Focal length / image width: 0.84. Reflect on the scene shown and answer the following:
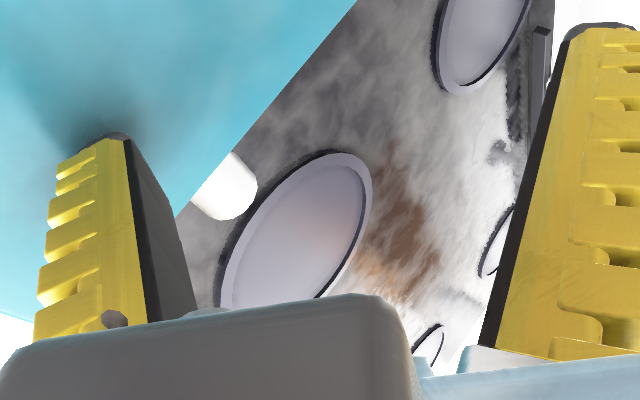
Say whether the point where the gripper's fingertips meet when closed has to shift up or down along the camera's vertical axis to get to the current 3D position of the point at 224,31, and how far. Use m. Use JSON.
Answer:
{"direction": "up", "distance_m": 0.033}

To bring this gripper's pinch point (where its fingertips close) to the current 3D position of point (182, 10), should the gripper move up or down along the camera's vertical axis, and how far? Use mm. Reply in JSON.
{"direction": "up", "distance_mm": 34}

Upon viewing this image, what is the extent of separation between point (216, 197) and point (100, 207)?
0.553 ft

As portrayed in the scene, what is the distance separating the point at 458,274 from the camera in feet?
3.327

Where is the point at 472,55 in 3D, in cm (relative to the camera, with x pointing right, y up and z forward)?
(17.5, 16.5, 62.0)

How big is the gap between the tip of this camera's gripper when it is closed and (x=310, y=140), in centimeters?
32.5

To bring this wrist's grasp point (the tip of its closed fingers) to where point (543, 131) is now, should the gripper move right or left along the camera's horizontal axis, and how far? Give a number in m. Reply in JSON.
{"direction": "right", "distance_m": 0.035}

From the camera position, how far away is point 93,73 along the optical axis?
13.9cm

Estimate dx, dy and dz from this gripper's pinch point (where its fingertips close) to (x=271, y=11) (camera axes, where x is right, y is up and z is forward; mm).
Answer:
(-21, 43, 34)

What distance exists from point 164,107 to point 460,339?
125.0cm

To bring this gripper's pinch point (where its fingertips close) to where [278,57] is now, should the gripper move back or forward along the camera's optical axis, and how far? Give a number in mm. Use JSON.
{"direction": "forward", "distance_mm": 46}

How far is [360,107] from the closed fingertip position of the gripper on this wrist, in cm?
36.5

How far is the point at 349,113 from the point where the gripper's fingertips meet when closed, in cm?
35.4

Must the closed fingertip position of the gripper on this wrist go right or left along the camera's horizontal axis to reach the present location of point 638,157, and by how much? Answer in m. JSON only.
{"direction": "right", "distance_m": 0.043}

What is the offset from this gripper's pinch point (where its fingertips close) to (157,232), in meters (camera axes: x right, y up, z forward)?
(-0.041, -0.025, -0.024)

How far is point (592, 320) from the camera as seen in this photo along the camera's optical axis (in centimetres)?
6.6

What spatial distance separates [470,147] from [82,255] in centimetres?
70.6

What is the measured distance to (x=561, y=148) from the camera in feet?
0.297

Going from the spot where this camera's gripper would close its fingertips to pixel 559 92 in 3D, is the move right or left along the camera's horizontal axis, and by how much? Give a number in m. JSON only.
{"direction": "right", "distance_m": 0.041}

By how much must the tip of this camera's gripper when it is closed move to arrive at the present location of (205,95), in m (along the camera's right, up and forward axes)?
(-0.042, 0.015, 0.029)
